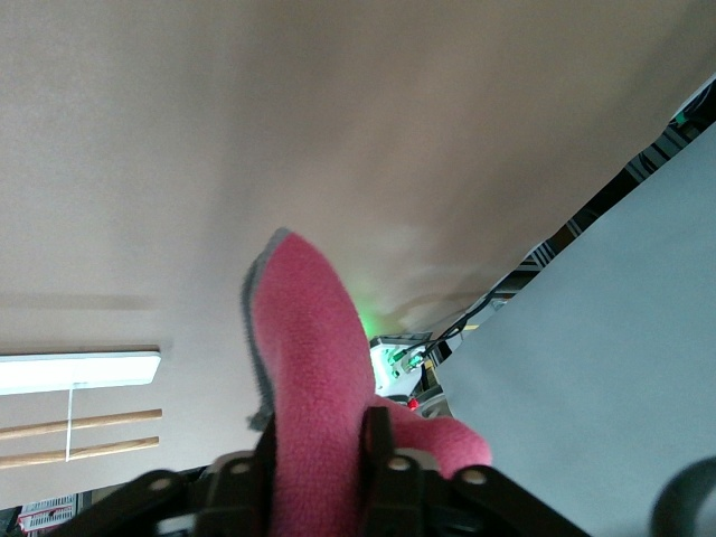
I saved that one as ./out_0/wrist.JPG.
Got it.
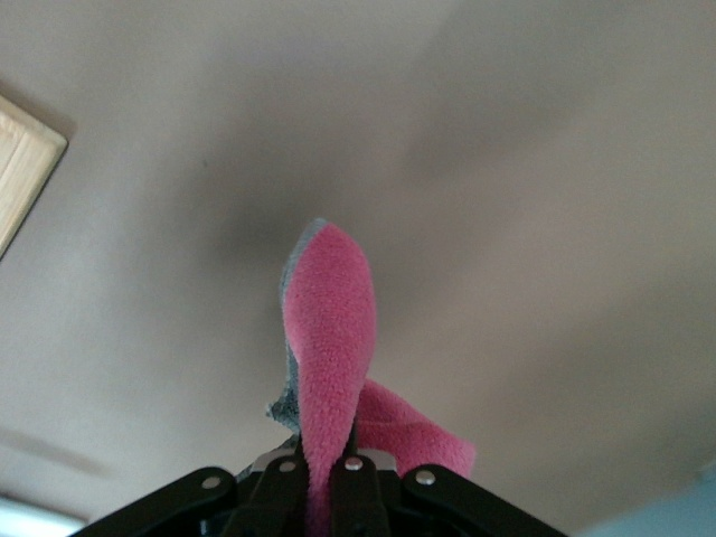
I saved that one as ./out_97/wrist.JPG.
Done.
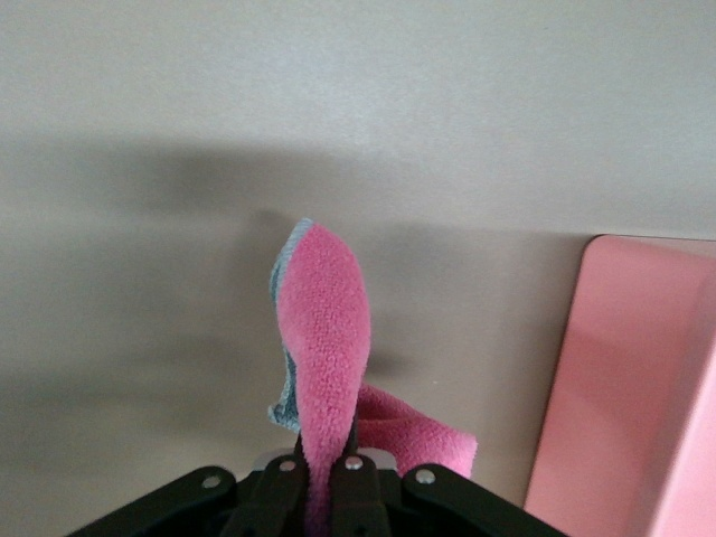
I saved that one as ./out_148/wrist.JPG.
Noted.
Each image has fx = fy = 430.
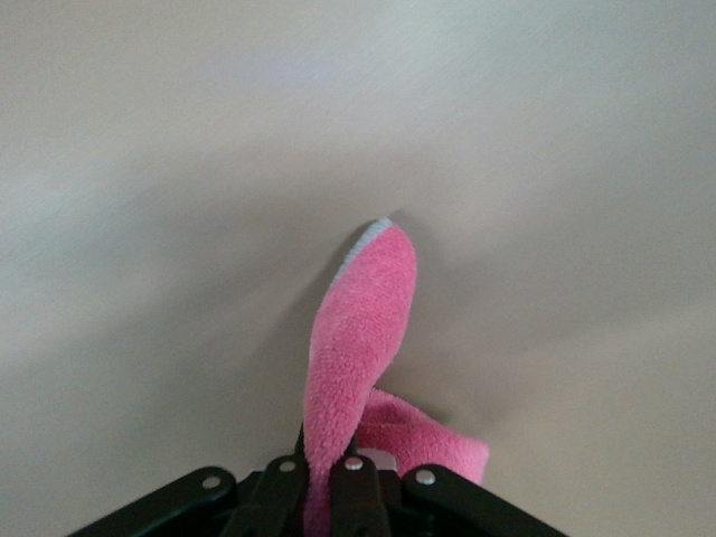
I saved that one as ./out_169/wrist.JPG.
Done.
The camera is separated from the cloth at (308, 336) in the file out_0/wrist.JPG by fourteen centimetres.
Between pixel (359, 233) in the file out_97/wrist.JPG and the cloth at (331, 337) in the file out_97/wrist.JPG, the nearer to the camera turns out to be the cloth at (331, 337) in the file out_97/wrist.JPG.
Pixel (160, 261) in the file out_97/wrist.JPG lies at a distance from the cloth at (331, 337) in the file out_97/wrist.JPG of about twenty-five centimetres.
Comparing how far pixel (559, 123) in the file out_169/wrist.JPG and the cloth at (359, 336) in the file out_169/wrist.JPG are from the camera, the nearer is the cloth at (359, 336) in the file out_169/wrist.JPG.
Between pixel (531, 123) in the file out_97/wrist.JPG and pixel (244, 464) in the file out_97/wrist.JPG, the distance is forty-eight centimetres.
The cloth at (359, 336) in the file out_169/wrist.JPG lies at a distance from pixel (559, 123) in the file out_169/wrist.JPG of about eleven centimetres.
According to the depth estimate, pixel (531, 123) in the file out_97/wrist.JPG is twenty-nine centimetres from the camera.
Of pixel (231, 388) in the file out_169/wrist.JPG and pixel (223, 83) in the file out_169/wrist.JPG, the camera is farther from pixel (231, 388) in the file out_169/wrist.JPG.
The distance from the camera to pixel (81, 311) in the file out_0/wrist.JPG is fifty-six centimetres.
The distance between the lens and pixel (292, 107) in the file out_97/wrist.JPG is twenty-seven centimetres.
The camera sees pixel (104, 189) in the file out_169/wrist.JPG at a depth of sixteen centimetres.
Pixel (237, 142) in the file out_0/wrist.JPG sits forty-two centimetres from the camera.
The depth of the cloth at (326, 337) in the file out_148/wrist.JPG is fourteen centimetres.
